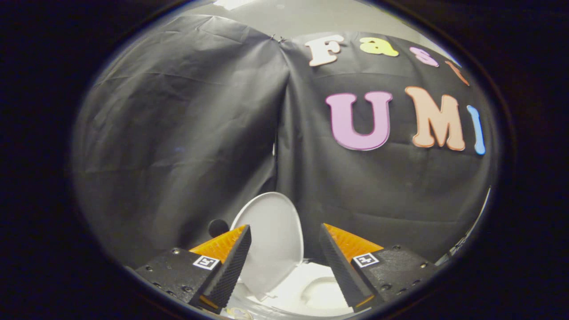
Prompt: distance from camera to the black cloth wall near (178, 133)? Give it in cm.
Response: approximately 39.5 centimetres

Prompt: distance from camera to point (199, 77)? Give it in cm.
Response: approximately 41.7 centimetres

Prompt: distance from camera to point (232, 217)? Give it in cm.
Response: approximately 51.5 centimetres

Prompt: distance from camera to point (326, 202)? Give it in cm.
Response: approximately 64.0 centimetres

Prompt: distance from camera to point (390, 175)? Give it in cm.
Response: approximately 49.4 centimetres

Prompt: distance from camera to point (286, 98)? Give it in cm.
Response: approximately 69.7 centimetres

